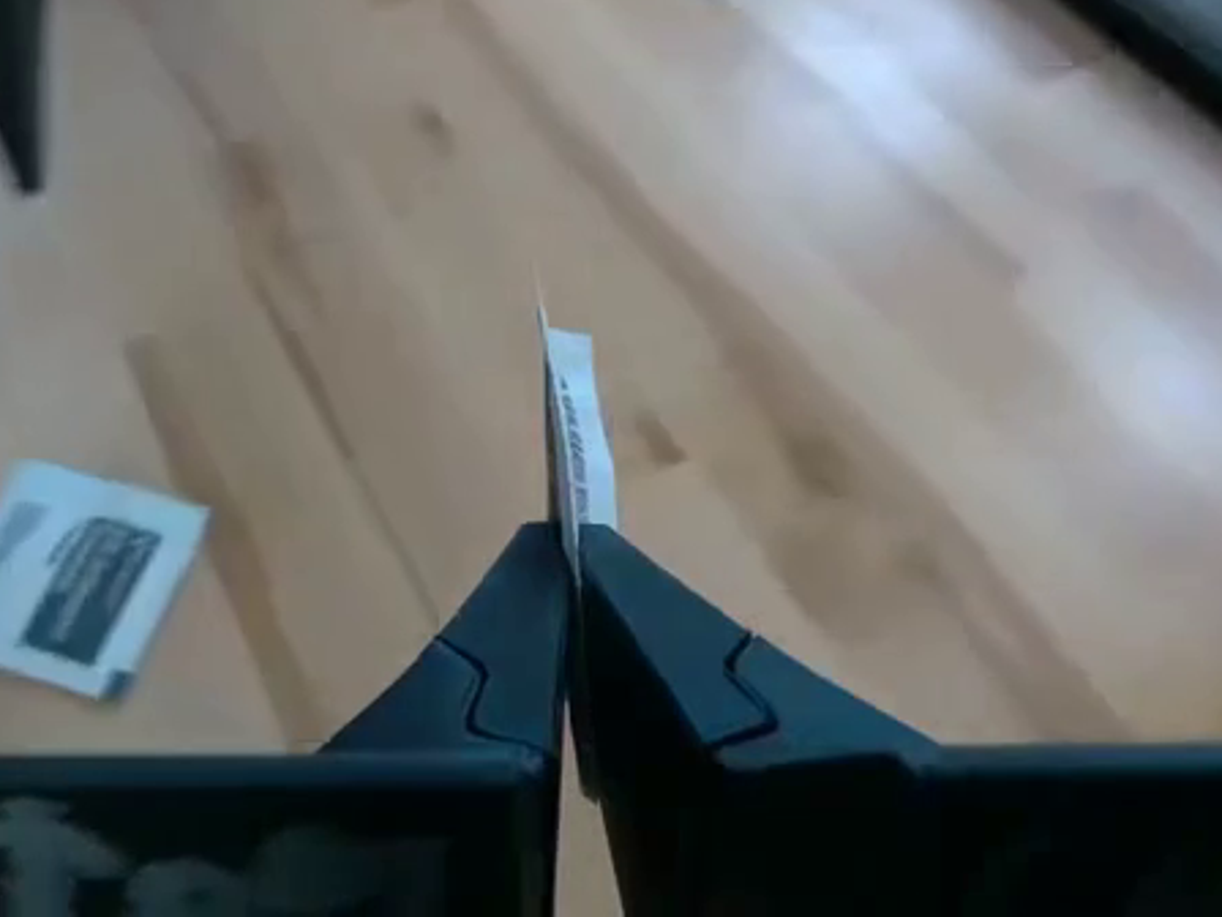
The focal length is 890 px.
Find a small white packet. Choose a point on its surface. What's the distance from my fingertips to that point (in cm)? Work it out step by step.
Where the fingertips would meet: pixel (587, 576), depth ≈ 10.9 cm
Small white packet: pixel (58, 585), depth ≈ 22.6 cm
Ahead = object depth − fingertip depth = 22.6 − 10.9 = 11.7 cm
Right of the fingertips ≈ -12.4 cm
Down from the fingertips ≈ 2.3 cm
Distance = √(ahead² + right² + down²) = √(11.7² + (-12.4)² + 2.3²) = 17.2 cm
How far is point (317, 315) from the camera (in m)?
0.275
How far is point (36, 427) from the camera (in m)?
0.250
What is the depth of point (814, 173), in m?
0.319
